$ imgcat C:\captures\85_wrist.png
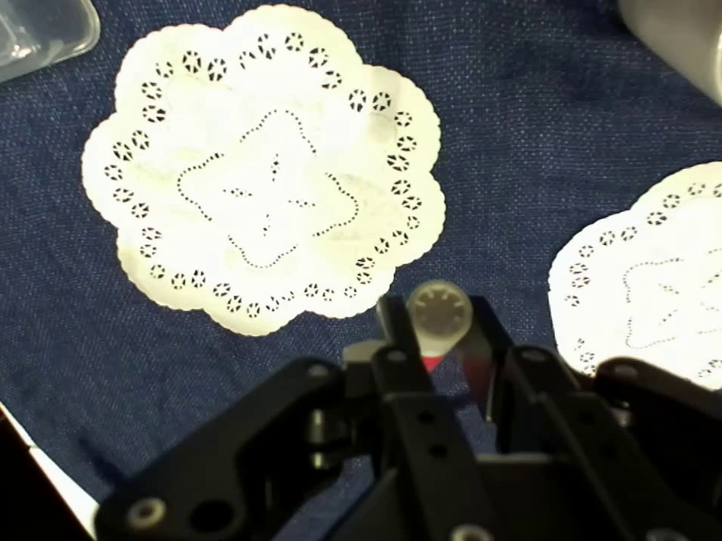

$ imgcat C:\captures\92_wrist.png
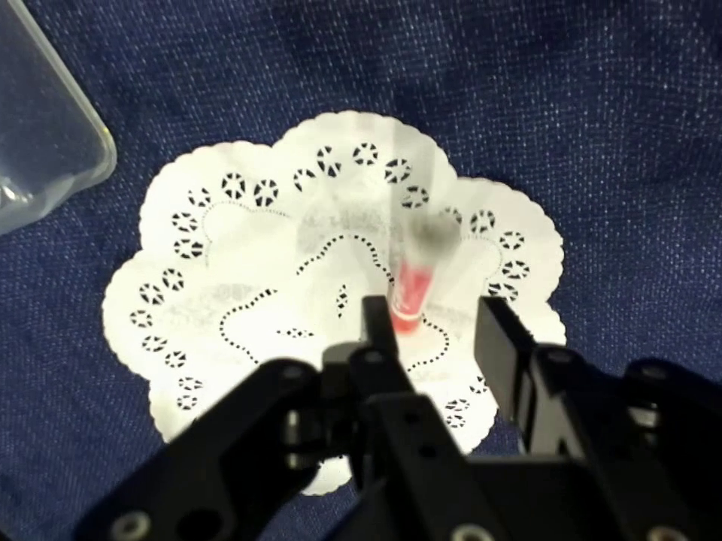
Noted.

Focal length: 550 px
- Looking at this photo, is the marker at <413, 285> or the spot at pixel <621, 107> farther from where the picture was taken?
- the marker at <413, 285>
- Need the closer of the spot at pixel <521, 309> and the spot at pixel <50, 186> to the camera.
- the spot at pixel <50, 186>
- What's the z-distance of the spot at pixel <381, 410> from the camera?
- around 9.9 cm
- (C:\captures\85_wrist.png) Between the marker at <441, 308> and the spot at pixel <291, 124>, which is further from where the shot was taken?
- the spot at pixel <291, 124>
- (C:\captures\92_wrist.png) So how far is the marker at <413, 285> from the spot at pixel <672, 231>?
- around 12.4 cm
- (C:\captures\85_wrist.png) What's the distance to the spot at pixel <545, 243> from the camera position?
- around 42.7 cm
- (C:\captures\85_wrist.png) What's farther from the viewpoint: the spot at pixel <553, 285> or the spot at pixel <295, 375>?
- the spot at pixel <553, 285>
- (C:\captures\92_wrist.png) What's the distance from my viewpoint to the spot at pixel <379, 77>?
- around 22.8 cm
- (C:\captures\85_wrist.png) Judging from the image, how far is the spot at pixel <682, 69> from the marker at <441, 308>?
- around 20.0 cm
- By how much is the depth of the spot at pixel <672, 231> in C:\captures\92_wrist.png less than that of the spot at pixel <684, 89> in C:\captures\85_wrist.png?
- 8.3 cm
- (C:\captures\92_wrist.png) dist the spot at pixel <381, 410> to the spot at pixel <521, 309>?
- around 21.4 cm
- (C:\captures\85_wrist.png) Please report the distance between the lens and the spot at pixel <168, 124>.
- around 35.6 cm
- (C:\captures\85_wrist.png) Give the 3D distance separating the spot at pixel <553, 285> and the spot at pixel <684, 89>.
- around 16.6 cm
